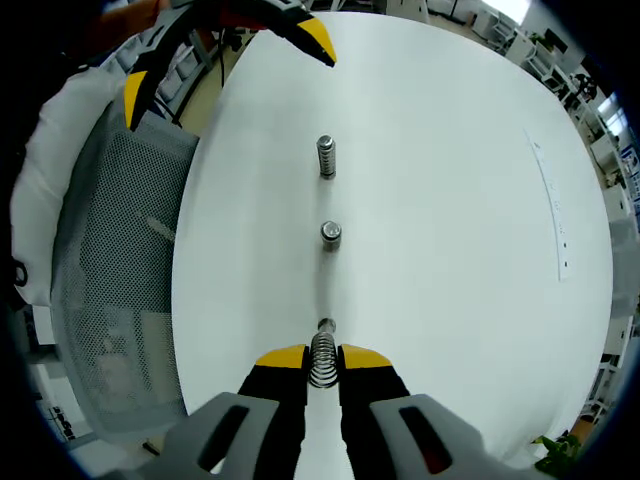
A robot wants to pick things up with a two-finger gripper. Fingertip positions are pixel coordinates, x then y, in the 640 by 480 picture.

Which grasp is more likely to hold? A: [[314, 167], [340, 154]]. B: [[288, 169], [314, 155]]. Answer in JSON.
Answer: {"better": "A", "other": "finger_hits_object"}

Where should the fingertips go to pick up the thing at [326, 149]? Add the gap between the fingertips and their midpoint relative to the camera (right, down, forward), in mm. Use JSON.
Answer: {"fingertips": [[308, 161], [345, 158]], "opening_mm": 36, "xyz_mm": [3, -84, 189]}

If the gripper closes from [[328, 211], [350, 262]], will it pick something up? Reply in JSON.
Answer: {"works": true}

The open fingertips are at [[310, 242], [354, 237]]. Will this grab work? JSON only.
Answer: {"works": true}

